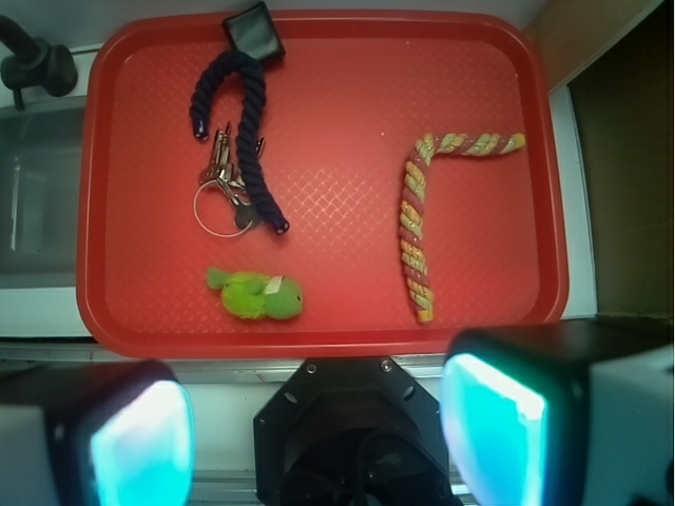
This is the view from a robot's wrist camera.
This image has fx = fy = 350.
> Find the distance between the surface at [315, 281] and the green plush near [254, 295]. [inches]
2.2
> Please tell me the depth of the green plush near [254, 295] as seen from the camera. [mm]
249
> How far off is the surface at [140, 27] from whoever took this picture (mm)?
289
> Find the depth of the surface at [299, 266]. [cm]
28.5
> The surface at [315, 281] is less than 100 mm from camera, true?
nope
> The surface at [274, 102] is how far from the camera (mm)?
296
